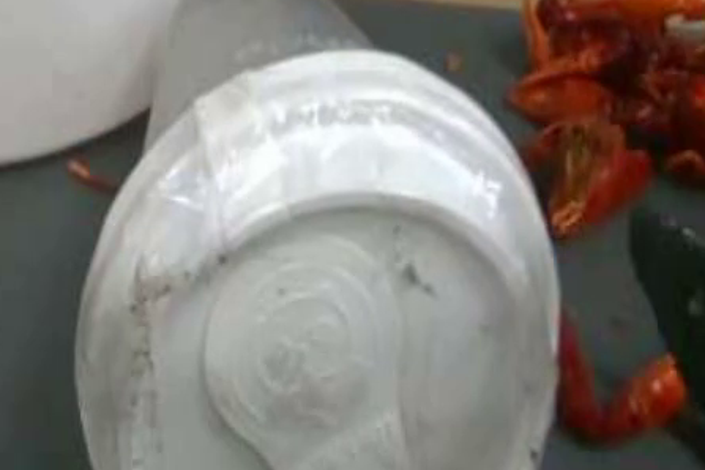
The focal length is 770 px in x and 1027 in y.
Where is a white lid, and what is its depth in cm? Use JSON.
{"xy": [333, 216], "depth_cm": 11.1}
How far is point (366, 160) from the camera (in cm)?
11.1
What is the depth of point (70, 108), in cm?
24.3
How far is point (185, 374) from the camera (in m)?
0.116
